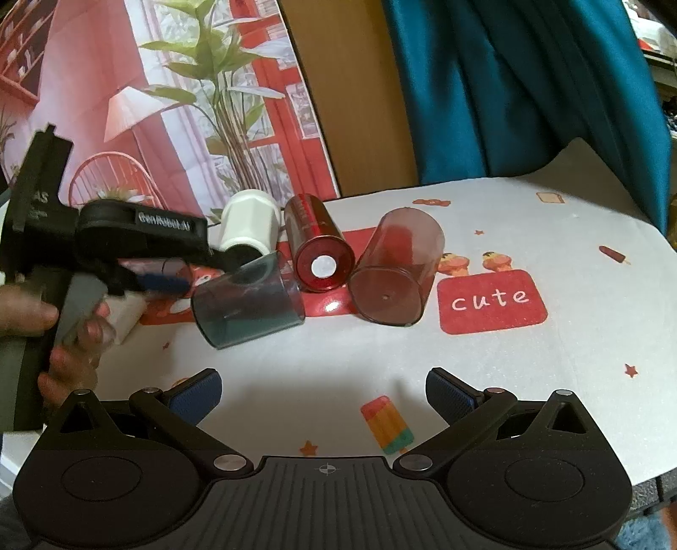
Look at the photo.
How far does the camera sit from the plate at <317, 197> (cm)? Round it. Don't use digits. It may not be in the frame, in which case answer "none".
none
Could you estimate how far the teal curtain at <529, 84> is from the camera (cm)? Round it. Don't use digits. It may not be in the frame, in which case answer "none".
Thirty-one centimetres
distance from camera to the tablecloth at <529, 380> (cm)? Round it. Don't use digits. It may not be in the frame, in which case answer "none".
Seventeen centimetres
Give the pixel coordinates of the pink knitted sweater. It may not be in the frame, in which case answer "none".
none
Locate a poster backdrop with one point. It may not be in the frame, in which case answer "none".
<169, 105>
